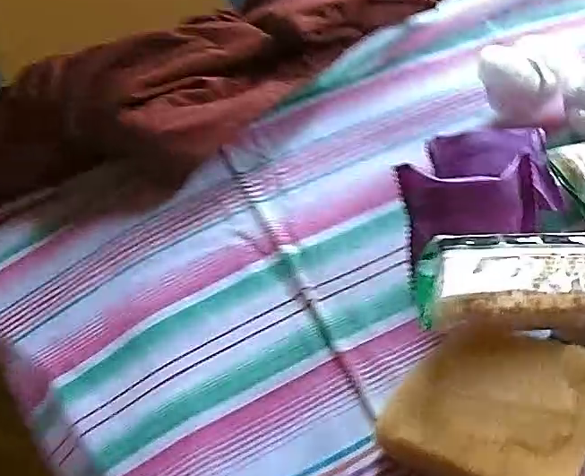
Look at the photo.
which one is more distant the surface at (321, 411) or the surface at (386, 61)
Options: the surface at (386, 61) | the surface at (321, 411)
the surface at (386, 61)
Tell me the distance between the surface at (323, 231) and the surface at (321, 411).
Options: 9.8 cm | 15.2 cm
9.8 cm
How far off is the surface at (521, 383) from whoever took this picture?
Options: 69.1 cm | 16.0 cm | 143.7 cm | 33.2 cm
16.0 cm
Is the separation between the surface at (186, 268) and the camera under 60 cm?
Options: No | Yes
Yes
